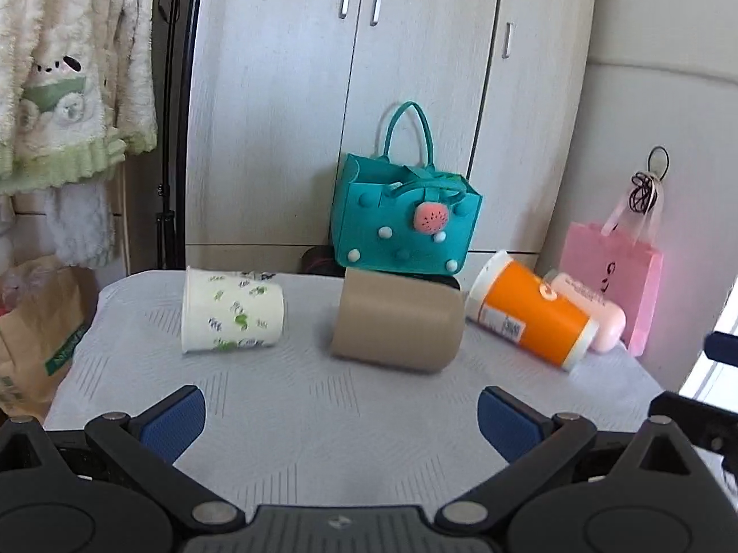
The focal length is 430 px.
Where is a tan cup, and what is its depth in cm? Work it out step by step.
Position in the image: (398, 321)
Edge pixels: (338, 310), (463, 329)
Size in pixels = √((463 - 338)² + (329 - 310)²) = 126 px
True size ≈ 10.4 cm
Distance = focal length × true size / size in pixels = 430 × 10.4 / 126 = 35.5 cm
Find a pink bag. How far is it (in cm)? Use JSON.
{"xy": [612, 275], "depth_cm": 88.1}
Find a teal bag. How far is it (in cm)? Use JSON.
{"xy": [403, 224], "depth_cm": 83.8}
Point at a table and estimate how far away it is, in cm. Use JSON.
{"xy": [332, 440], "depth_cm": 28.0}
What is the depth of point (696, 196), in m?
0.675
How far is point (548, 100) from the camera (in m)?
0.992
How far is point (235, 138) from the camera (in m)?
0.865
